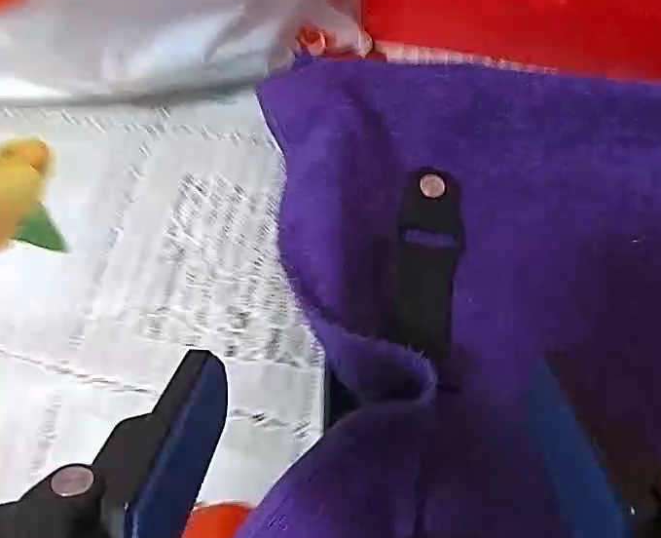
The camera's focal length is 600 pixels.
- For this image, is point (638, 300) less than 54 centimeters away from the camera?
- Yep
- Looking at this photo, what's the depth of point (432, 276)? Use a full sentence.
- The camera sees point (432, 276) at a depth of 22.8 centimeters.
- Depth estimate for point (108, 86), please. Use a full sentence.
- The camera sees point (108, 86) at a depth of 24.6 centimeters.
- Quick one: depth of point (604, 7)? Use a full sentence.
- The distance between the lens and point (604, 7) is 24.3 centimeters.
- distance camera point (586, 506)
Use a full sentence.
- The depth of point (586, 506) is 8.1 centimeters.
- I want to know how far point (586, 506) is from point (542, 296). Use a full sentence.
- Measured point to point, point (586, 506) and point (542, 296) are 15.5 centimeters apart.
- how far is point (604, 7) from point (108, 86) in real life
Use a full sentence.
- Measured point to point, point (108, 86) and point (604, 7) are 23.4 centimeters apart.
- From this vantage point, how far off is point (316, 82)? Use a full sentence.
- From the viewpoint of this photo, point (316, 82) is 23.5 centimeters away.
